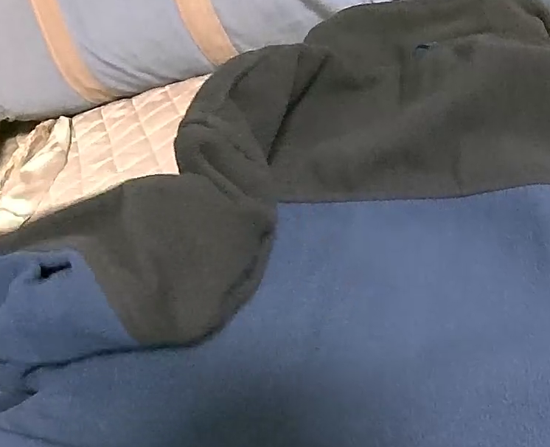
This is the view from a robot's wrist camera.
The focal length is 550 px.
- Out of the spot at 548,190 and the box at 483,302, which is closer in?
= not visible
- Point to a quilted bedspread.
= 132,138
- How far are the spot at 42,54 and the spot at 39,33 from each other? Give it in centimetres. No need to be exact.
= 3
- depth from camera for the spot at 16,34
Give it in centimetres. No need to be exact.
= 67
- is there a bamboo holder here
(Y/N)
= N
